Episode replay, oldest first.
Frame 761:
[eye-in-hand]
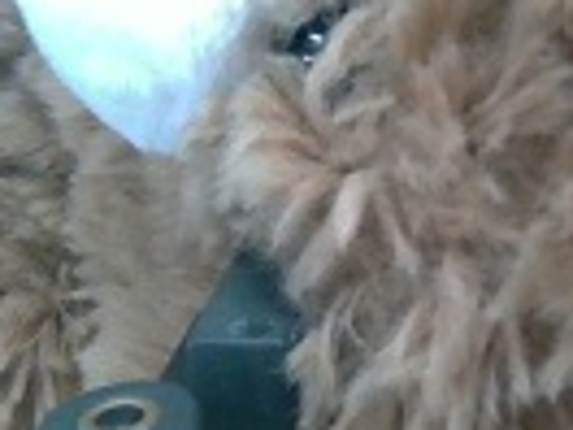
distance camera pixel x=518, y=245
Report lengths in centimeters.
Approx. 6.5 centimetres.
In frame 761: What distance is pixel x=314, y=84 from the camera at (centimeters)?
Approx. 7.2 centimetres.
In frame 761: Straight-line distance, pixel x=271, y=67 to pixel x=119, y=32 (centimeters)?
Approx. 1.7 centimetres.
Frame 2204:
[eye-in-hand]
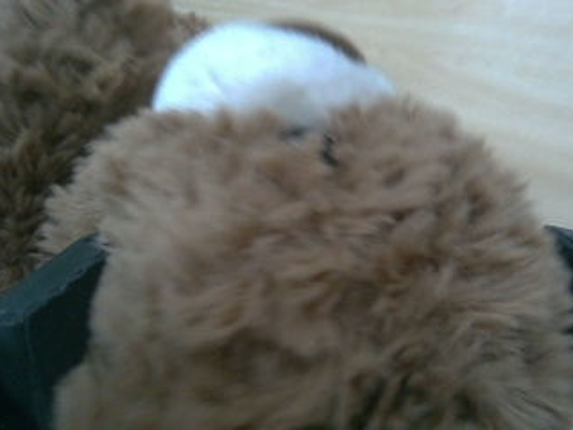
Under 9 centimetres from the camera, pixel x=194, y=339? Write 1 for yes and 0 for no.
1
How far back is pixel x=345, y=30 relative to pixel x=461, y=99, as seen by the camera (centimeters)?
Approx. 8.1 centimetres.
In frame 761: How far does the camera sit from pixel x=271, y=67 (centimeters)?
Approx. 7.7 centimetres.
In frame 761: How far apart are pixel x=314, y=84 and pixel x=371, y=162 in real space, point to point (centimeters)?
Approx. 0.8 centimetres.
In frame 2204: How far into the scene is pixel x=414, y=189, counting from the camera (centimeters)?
Approx. 6.7 centimetres.
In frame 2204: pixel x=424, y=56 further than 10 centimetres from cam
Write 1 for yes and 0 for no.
1
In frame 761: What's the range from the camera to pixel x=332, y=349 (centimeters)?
Approx. 7.0 centimetres.
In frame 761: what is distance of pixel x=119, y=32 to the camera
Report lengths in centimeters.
Approx. 8.7 centimetres.
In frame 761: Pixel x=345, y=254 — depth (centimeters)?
Approx. 6.9 centimetres.
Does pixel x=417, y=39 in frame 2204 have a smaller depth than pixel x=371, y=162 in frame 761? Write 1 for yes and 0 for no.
0
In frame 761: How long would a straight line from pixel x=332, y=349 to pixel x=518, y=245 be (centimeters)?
Approx. 1.6 centimetres.
